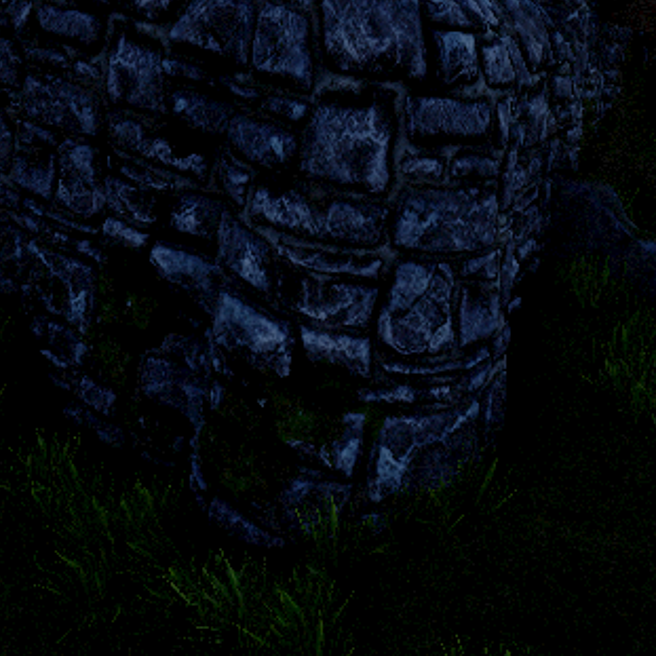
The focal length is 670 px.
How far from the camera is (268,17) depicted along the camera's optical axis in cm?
507

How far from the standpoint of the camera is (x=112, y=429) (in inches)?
283

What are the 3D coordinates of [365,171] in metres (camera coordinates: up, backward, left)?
(1.09, -4.82, -0.30)

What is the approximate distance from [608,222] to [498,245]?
310cm

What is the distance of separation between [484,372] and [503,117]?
6.60ft

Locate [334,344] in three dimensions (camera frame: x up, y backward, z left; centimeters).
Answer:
(-13, -504, -8)

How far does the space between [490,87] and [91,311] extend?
4389 mm

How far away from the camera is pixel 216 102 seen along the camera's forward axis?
5705 millimetres

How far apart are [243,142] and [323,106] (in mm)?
750

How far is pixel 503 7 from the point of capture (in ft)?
20.5

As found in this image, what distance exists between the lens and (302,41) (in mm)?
4856

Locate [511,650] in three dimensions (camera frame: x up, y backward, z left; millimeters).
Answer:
(-2200, -4372, -1260)

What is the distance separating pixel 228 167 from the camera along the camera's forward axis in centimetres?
573

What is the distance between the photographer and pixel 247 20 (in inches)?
207

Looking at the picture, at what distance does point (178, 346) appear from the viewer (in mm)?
6425

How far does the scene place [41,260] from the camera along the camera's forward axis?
7.45m
